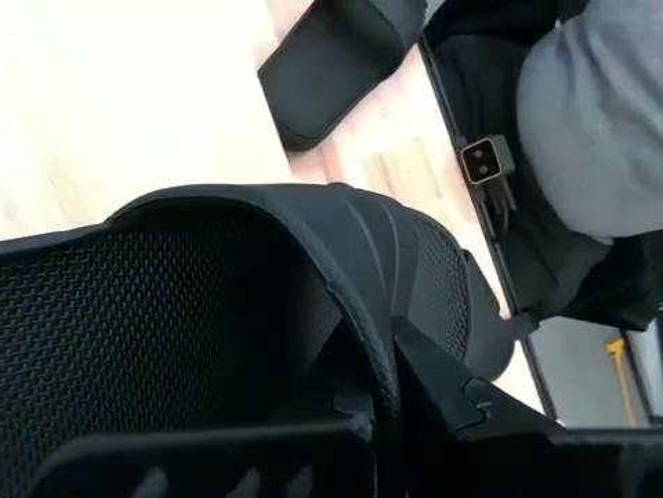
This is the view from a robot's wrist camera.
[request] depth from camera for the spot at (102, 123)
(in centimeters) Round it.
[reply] approx. 21 cm
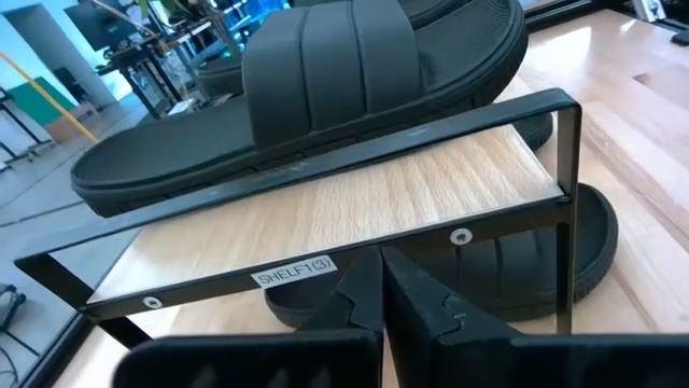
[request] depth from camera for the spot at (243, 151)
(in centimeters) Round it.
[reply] approx. 14 cm
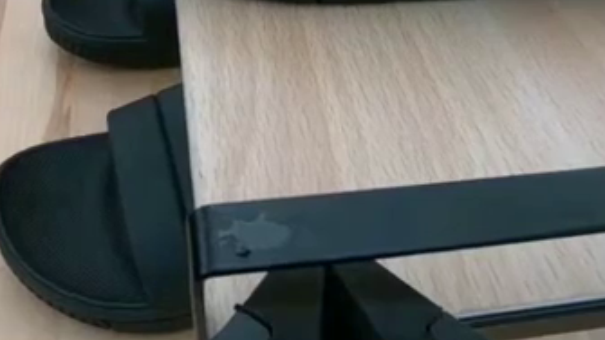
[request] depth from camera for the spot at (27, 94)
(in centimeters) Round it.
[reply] approx. 32 cm
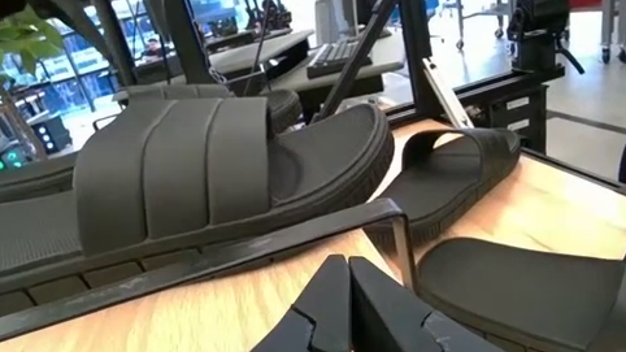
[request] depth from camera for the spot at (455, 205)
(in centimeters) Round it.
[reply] approx. 42 cm
